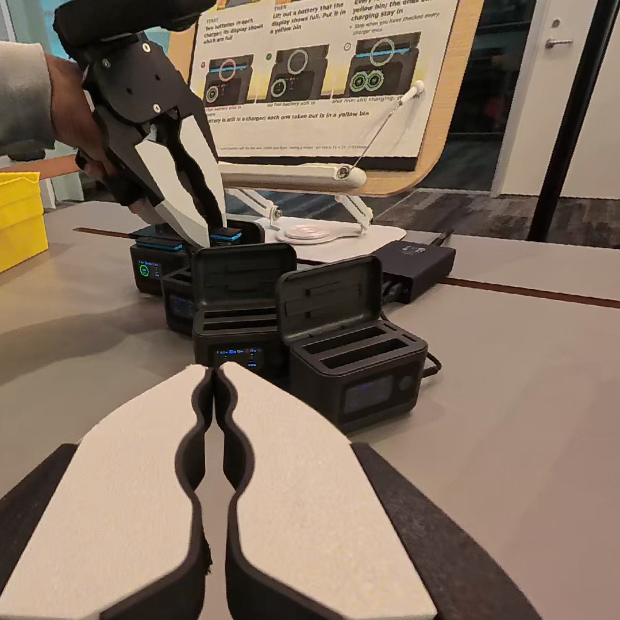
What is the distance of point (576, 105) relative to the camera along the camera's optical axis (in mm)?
1472

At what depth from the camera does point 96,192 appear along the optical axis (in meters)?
4.50

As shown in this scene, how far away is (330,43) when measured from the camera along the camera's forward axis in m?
0.53

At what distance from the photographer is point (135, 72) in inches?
13.64

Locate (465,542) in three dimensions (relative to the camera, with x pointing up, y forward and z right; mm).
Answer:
(-38, 75, 24)

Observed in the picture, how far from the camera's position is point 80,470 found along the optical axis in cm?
7.7

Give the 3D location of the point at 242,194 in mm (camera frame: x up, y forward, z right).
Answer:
(142, 634, -97)

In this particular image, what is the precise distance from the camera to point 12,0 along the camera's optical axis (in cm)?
373.7

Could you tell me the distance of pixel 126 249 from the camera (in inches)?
25.63

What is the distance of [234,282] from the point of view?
35.4 cm

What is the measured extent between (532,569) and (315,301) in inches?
7.23

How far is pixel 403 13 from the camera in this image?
503 mm

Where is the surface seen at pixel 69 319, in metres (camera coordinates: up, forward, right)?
(-0.010, 0.436, -0.246)
